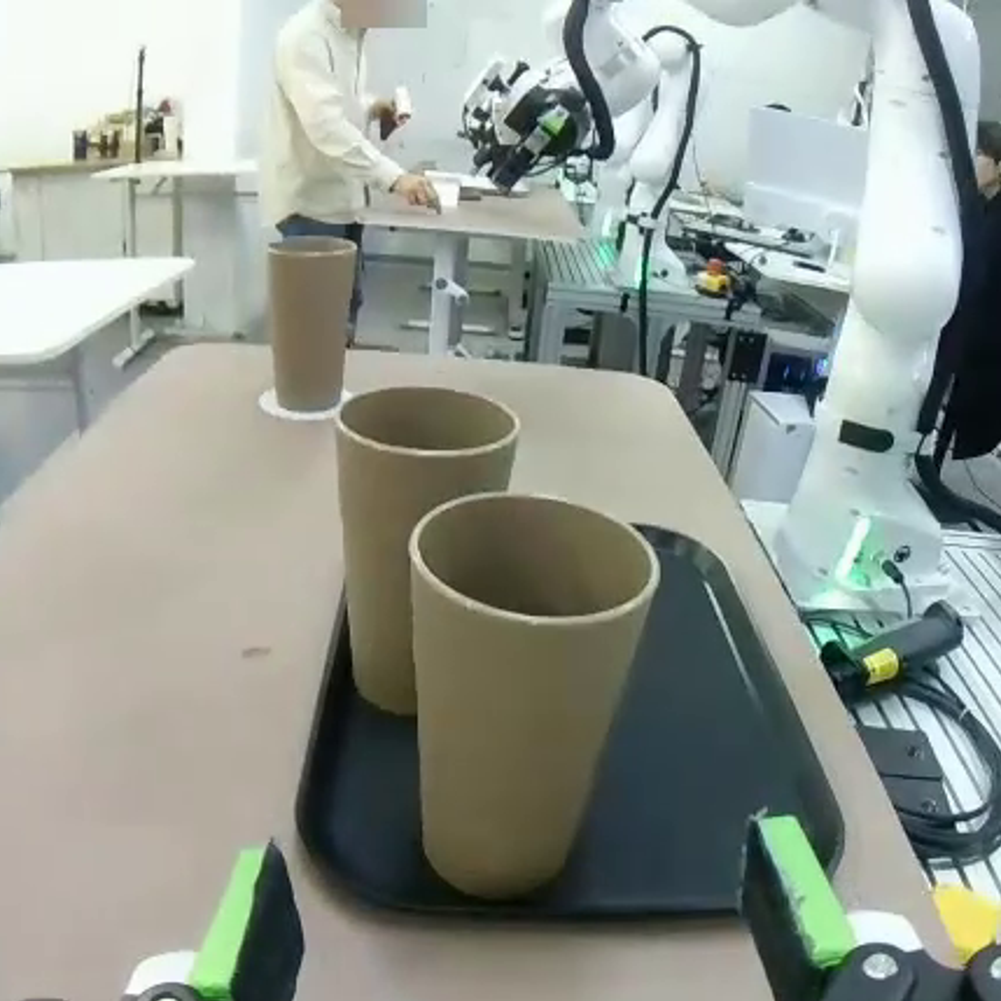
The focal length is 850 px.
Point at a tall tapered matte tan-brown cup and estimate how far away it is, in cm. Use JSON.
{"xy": [533, 589], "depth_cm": 34.4}
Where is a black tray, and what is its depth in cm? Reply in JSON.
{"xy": [708, 747], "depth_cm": 44.7}
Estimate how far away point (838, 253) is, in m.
2.261
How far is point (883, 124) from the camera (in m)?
0.684
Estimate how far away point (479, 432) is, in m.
0.415
